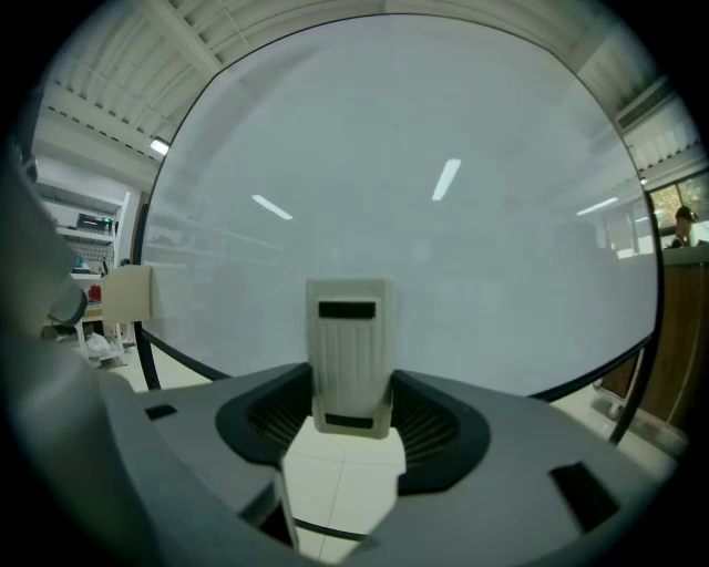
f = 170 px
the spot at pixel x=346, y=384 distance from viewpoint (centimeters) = 8.8
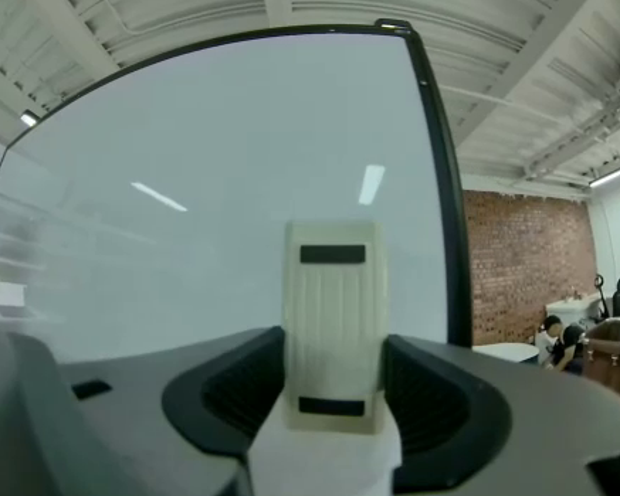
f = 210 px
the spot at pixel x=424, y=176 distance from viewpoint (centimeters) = 14.4
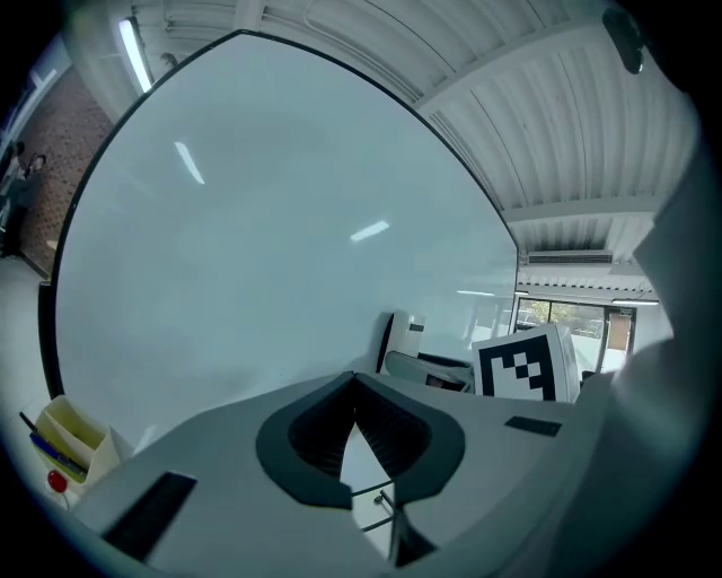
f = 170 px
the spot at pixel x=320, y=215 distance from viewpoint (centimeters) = 22.9
